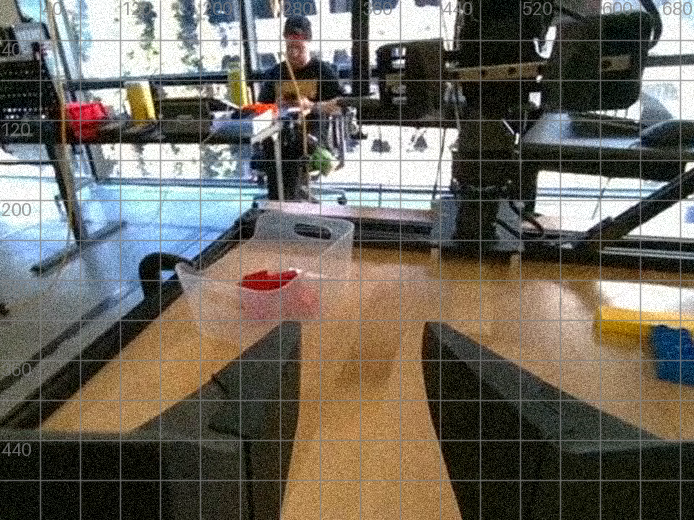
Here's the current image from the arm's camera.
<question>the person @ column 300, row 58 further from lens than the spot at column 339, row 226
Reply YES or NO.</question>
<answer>YES.</answer>
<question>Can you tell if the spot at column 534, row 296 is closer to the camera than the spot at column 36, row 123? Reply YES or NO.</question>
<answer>YES.</answer>
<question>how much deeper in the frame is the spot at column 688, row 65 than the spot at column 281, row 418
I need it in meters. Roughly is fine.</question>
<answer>2.8 m.</answer>
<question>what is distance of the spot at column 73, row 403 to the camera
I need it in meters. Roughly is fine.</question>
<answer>0.4 m.</answer>
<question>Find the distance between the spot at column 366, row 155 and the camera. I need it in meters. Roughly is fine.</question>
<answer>3.2 m.</answer>
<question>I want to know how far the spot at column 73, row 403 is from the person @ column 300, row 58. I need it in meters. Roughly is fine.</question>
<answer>2.7 m.</answer>
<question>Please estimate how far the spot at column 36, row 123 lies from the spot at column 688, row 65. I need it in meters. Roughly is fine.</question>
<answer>3.6 m.</answer>
